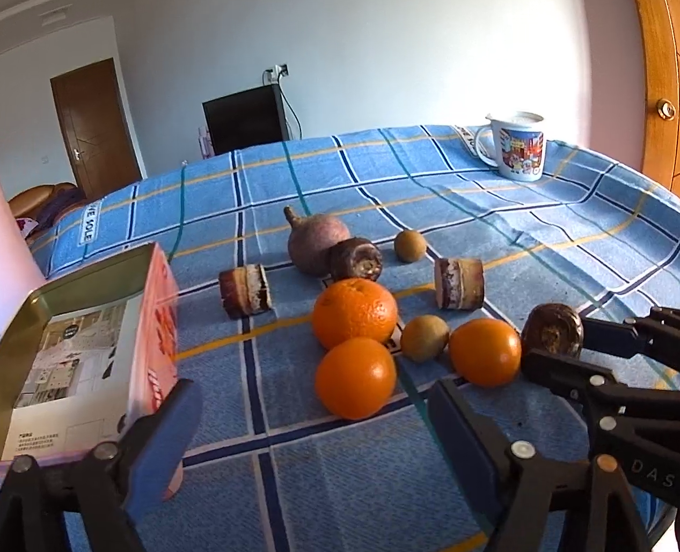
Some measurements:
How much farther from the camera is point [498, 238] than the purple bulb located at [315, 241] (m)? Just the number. 0.039
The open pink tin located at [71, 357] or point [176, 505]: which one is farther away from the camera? open pink tin located at [71, 357]
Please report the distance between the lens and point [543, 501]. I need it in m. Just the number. 0.047
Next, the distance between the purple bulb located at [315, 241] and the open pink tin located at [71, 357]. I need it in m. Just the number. 0.217
